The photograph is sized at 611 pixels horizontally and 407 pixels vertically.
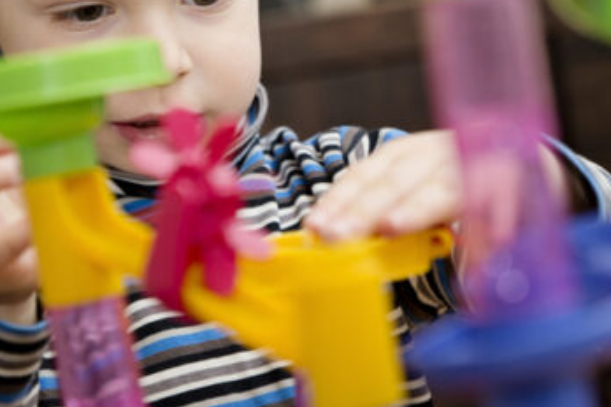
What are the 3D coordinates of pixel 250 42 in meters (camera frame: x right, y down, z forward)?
(-0.03, -0.09, 0.87)

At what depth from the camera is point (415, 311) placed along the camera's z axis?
0.90 meters

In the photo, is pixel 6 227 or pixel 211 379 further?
pixel 211 379

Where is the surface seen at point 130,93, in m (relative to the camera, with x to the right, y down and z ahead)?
(-0.09, -0.06, 0.83)

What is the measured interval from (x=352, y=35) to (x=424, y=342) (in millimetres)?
1465

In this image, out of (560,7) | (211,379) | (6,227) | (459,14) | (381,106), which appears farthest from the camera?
(381,106)

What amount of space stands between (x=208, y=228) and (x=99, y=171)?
0.06m

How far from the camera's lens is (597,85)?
6.60 feet

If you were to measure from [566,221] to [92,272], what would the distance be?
0.62ft

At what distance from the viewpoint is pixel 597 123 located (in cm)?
201

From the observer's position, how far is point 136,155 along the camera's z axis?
1.78ft

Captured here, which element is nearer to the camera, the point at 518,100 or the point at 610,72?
the point at 518,100

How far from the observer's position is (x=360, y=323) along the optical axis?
472 millimetres

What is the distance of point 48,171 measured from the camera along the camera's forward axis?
1.82ft

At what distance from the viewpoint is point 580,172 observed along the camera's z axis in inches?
29.5

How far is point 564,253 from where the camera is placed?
0.43 metres

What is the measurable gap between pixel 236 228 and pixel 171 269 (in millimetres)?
26

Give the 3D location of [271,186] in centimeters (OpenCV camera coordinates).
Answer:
(-1, -1, 66)

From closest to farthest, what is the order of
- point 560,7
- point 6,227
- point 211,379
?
point 560,7, point 6,227, point 211,379

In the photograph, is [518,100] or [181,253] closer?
[518,100]

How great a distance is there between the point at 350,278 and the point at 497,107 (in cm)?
9

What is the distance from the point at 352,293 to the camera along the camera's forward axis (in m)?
0.47

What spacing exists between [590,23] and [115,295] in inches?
7.9
